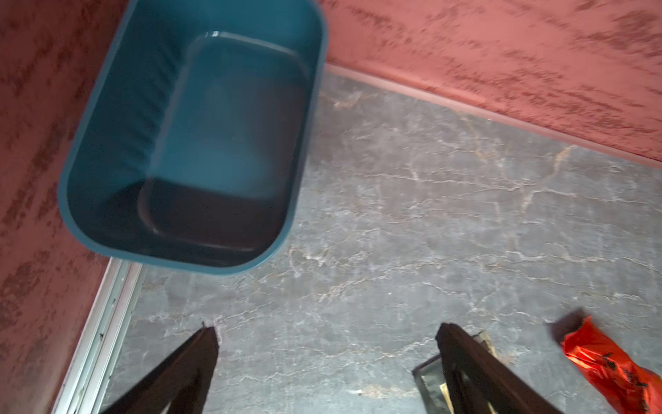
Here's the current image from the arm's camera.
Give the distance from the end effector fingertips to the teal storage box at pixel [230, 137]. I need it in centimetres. 22.2 centimeters
